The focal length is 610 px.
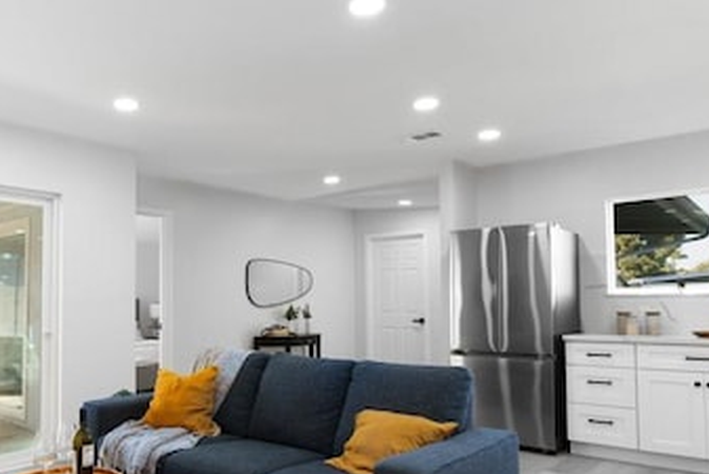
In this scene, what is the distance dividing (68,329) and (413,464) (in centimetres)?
312

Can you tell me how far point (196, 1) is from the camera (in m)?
2.67

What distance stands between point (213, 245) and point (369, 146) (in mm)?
2278

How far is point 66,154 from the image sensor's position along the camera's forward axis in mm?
4386

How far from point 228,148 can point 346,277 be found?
3.81 m

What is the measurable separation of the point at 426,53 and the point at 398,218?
5.18 metres

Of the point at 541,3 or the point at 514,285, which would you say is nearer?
the point at 541,3

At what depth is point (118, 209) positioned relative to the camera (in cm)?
472

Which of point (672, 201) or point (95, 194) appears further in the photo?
point (672, 201)

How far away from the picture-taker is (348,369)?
3.19m

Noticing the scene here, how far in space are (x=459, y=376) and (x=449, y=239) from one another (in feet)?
9.53

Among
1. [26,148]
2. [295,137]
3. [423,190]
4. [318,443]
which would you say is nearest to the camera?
[318,443]

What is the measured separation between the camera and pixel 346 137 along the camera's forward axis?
4957mm

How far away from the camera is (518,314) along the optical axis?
5.25 m

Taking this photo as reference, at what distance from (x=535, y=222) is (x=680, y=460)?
221 centimetres

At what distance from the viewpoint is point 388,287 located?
8528mm

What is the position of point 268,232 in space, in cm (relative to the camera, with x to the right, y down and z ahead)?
(-107, -4, 734)

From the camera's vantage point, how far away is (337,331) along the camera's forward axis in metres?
8.25

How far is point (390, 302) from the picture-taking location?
8.49 meters

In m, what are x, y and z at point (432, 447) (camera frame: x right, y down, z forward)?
(0.29, 0.83, 2.44)

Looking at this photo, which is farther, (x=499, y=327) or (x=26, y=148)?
(x=499, y=327)

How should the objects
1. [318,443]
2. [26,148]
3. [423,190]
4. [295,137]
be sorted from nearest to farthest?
1. [318,443]
2. [26,148]
3. [295,137]
4. [423,190]

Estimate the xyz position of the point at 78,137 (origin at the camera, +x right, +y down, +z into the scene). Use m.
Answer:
(-2.13, -0.77, 4.46)
